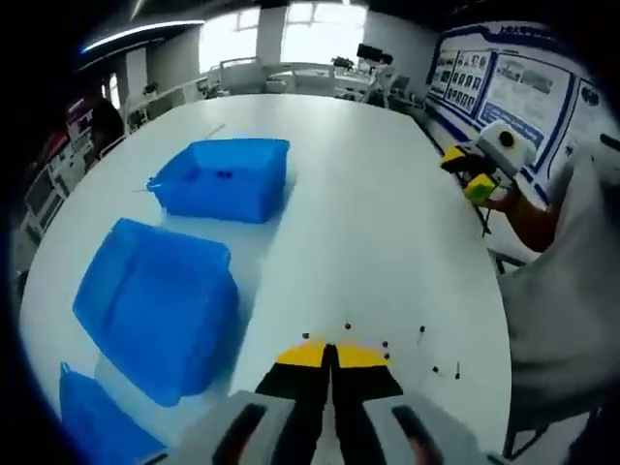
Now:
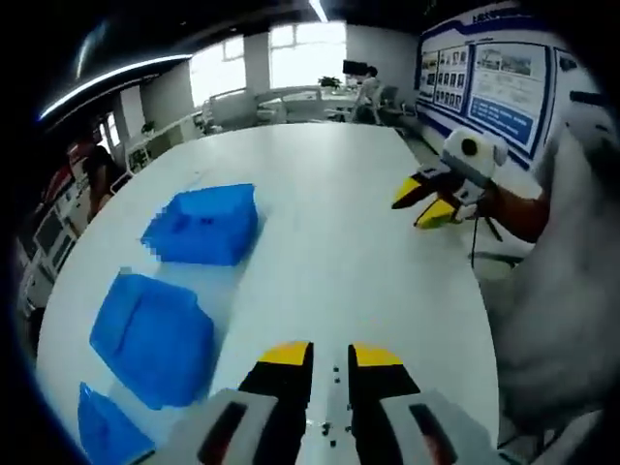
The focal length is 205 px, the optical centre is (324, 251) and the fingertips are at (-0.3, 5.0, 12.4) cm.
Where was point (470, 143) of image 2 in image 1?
[508, 136]
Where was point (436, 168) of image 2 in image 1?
[473, 149]
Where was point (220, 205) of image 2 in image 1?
[246, 158]
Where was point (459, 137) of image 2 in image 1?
[498, 128]
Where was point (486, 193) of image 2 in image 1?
[513, 185]
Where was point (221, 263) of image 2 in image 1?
[246, 219]
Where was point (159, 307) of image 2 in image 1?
[169, 265]
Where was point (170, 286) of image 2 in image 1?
[190, 238]
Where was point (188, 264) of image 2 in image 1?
[201, 219]
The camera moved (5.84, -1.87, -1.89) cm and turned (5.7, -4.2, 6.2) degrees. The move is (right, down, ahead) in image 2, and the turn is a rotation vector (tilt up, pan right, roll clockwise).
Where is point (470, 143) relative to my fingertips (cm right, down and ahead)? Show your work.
Match in image 1: (508, 136)
Lens distortion: too large to triangulate
Estimated depth: about 17.7 cm
Right of the camera: about 18.0 cm
Down from the camera: about -13.3 cm
From the fingertips = (right, down, depth) - fingertips = (18.0, -13.3, 17.7) - (-0.3, 5.0, 12.4) = (18.3, -18.3, 5.3) cm
Would closing now pinch that exact spot? no
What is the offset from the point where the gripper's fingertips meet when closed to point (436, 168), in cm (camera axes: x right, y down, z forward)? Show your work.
Match in image 1: (473, 149)
Lens distortion: too large to triangulate
Estimated depth: about 22.5 cm
Right of the camera: about 14.8 cm
Down from the camera: about -11.1 cm
From the fingertips = (right, down, depth) - fingertips = (14.8, -11.1, 22.5) - (-0.3, 5.0, 12.4) = (15.1, -16.1, 10.1) cm
Would closing now pinch that exact spot? no
